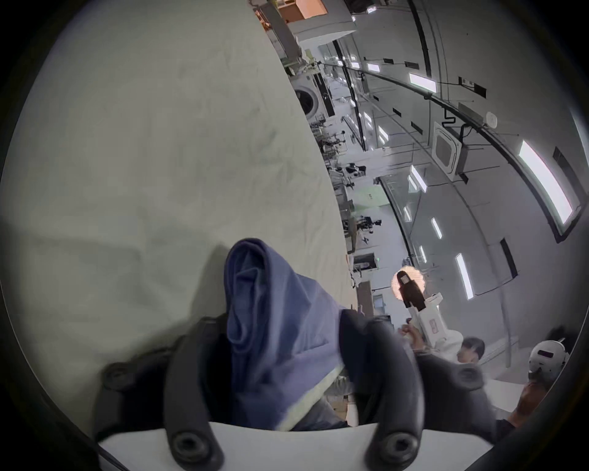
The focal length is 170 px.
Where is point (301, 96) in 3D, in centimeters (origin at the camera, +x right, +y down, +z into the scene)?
(7.6, -157.1, 154.0)

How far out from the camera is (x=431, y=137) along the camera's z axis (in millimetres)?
5170

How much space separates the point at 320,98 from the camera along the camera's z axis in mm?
1521

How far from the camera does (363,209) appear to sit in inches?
216.43

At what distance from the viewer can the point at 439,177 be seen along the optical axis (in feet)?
18.489

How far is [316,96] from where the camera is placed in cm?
150.3

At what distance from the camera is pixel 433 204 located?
651.6 centimetres

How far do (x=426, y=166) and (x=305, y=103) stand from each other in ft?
25.939

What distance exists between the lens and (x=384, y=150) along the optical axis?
640.0cm

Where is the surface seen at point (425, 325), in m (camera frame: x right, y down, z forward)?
(0.344, 0.236, 0.332)

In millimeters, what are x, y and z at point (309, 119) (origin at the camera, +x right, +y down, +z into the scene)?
(169, -1392, 1778)

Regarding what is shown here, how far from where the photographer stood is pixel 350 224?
2.741m

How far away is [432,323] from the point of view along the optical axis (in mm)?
328
